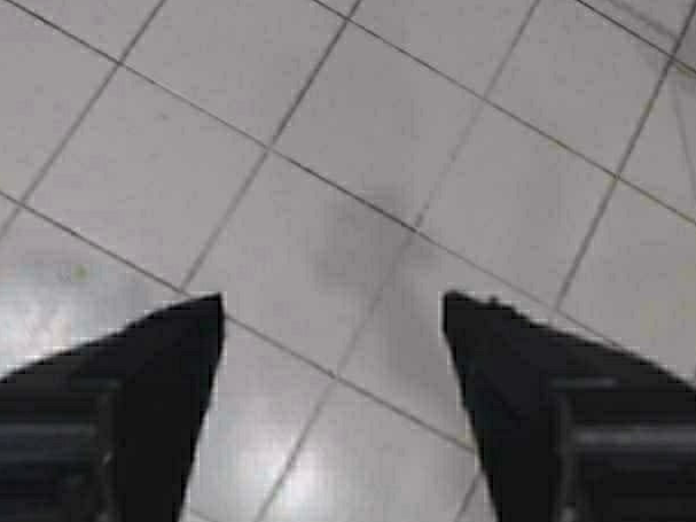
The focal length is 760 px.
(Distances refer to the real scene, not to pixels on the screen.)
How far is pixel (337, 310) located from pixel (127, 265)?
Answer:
Around 0.33 m
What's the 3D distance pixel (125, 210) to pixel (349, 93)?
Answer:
Around 0.41 m
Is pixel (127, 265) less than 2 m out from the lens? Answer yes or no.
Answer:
Yes
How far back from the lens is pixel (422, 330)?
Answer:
Around 1.22 m
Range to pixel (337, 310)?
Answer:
Around 1.21 m
